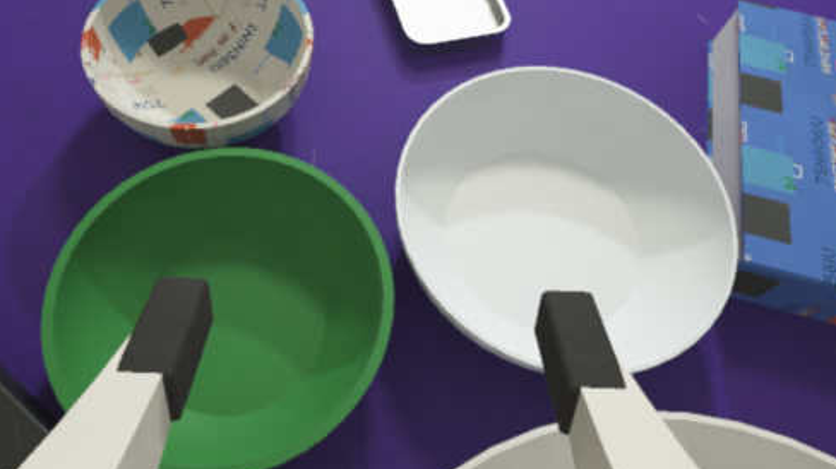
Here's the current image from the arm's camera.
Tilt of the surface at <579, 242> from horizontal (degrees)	0
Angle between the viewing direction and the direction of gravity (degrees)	26
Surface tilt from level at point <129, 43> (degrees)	57
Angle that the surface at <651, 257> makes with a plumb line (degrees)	57
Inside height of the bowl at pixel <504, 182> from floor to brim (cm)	2.8
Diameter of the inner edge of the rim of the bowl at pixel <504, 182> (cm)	11.5
